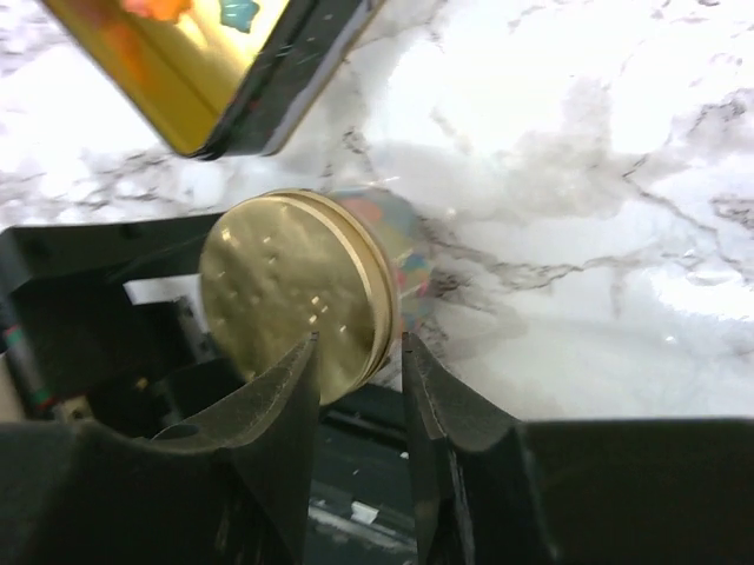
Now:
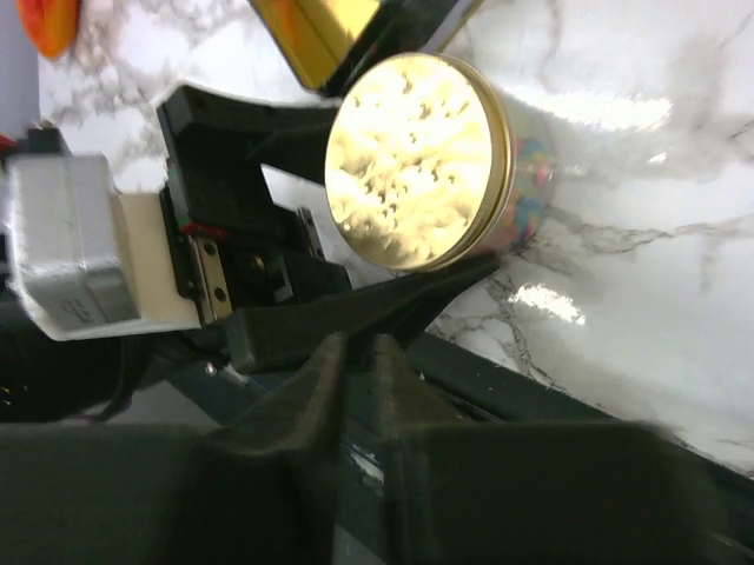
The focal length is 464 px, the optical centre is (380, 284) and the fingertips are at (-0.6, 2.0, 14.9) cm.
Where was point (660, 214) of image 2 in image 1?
[569, 250]
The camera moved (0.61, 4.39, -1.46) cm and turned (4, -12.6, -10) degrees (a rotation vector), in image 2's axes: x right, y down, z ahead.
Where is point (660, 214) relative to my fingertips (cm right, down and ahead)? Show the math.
Same point in image 1: (569, 250)
Lens distortion: small
Without the rotation = (569, 250) rotated by (-4, 12.6, 10) degrees = (702, 327)
Shift in y = 327 − 214 = 113 px
Pixels from centre = 327 − 284 = 43 px
Depth = (focal length × move down − pixels from centre × move ahead) / shift = (464 × 4.39 − 43 × (-1.46)) / 113 = (2036.96 − (-62.78)) / 113 = 2099.74 / 113 = 18.6 cm
Right of the camera ≈ 11.4 cm
Down from the camera ≈ -2.8 cm
Offset = (right, down, depth) − fingertips = (11.4, -2.8, 18.6) − (-0.6, 2.0, 14.9) = (12.0, -4.8, 3.7) cm
If I closed now, would that point be between the fingertips? no
